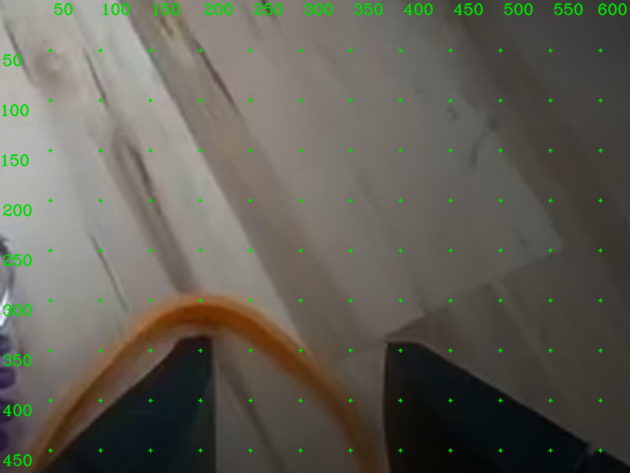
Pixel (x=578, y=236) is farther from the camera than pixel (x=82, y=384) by 1.2in.
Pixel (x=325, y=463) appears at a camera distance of 4.0in.
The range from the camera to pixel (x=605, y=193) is 5.1in.
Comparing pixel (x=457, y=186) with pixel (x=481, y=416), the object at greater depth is pixel (x=457, y=186).
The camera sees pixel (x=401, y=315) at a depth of 4.4in.
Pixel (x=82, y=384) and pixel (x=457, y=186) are 2.3in apart.
